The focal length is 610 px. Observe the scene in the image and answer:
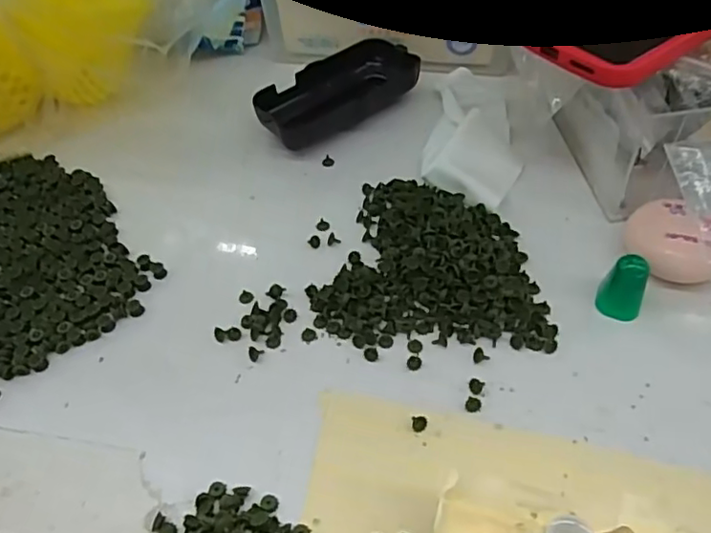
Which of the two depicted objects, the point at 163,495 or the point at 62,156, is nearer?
the point at 163,495

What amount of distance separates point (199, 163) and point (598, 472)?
0.287m

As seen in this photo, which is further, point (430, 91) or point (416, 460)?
point (430, 91)

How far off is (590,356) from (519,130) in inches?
6.50

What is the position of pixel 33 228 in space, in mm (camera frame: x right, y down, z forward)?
(-184, -22, 347)

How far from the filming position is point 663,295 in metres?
0.297

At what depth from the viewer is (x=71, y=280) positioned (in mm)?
320

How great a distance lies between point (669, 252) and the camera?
11.48 inches

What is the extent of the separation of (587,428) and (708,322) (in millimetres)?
82

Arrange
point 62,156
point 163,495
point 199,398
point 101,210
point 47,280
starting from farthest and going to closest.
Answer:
point 62,156 > point 101,210 > point 47,280 > point 199,398 > point 163,495

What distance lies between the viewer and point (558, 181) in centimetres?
35.6

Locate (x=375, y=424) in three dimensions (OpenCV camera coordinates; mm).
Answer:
(9, 69, 266)

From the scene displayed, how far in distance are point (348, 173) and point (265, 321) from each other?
0.378 ft

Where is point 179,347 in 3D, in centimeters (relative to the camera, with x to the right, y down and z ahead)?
(-8.6, 3.9, 29.7)

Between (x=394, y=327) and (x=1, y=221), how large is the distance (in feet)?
0.779

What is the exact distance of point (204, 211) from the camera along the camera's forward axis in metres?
0.358

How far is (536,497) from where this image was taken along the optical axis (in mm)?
211

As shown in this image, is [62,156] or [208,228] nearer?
[208,228]

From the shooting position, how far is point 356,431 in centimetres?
26.4

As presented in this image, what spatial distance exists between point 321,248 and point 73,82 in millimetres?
216

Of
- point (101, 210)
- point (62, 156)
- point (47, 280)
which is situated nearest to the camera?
point (47, 280)

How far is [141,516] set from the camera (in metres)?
0.247

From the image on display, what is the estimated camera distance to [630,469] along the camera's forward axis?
24.6 cm
